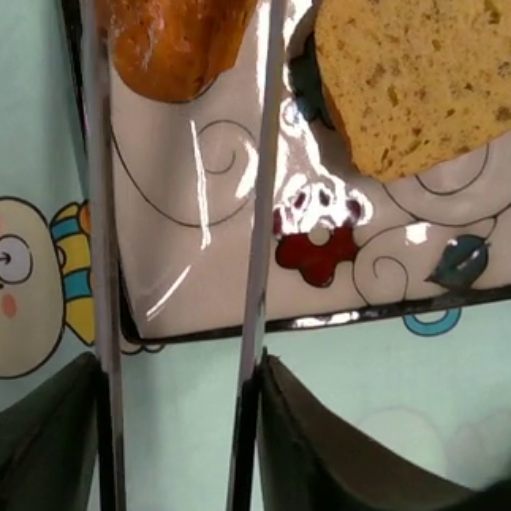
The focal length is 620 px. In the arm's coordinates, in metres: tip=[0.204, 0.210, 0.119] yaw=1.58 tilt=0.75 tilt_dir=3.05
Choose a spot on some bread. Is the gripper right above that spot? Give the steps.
Bread: pixel (486, 11)
Spot straight below the gripper: (167, 310)
Offset right in the picture ≈ 0.109 m
Offset up in the picture ≈ 0.107 m
Picture right, in the arm's axes = (cos(yaw), sin(yaw)) = (cos(1.58), sin(1.58)) = (-0.009, 1.000)
Picture up, in the arm's axes = (-sin(yaw), cos(yaw)) = (-1.000, -0.009)
Move = offset right × picture right + offset up × picture up = 0.109 × (-0.009, 1.000) + 0.107 × (-1.000, -0.009) = (-0.108, 0.108) m
Goal = tip + move = (0.204, 0.210) + (-0.108, 0.108) = (0.096, 0.318) m
Length of the move = √((-0.108)² + 0.108²) = 0.153 m
Lined up (within 0.02 m)? 0.153 ≥ 0.02, so no
